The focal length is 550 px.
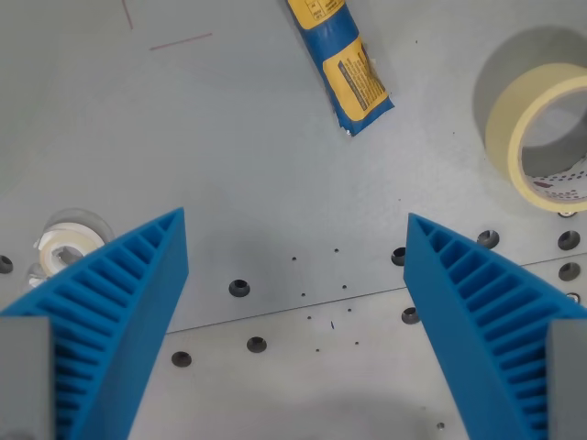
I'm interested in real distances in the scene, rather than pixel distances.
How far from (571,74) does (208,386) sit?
1.296 feet

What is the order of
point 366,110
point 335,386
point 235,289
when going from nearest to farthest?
1. point 366,110
2. point 235,289
3. point 335,386

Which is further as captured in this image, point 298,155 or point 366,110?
point 298,155

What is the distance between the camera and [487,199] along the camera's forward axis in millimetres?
443

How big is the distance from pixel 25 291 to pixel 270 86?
0.275 m

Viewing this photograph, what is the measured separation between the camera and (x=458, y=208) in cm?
44.6

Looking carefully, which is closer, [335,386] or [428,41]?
[428,41]

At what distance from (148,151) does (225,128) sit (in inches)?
2.46

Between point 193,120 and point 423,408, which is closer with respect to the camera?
point 193,120

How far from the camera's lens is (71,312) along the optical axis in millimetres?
101

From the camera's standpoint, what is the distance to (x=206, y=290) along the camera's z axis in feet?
1.570

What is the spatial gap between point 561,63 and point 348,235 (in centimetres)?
19.7

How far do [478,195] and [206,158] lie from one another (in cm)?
21.6

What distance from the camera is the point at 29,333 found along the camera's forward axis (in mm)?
90

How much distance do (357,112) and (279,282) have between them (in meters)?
0.167

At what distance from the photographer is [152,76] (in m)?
0.401

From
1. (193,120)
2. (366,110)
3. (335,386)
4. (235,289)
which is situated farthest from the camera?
(335,386)

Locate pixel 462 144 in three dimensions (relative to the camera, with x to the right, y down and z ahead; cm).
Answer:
(12.7, -6.1, 42.3)

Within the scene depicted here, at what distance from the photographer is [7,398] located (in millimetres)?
83

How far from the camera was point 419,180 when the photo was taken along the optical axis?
43.6cm

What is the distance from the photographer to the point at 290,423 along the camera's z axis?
54.5 cm

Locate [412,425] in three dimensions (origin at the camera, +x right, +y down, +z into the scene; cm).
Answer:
(11.4, 19.7, 54.7)

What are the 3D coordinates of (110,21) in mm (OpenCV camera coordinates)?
(-128, -141, 386)
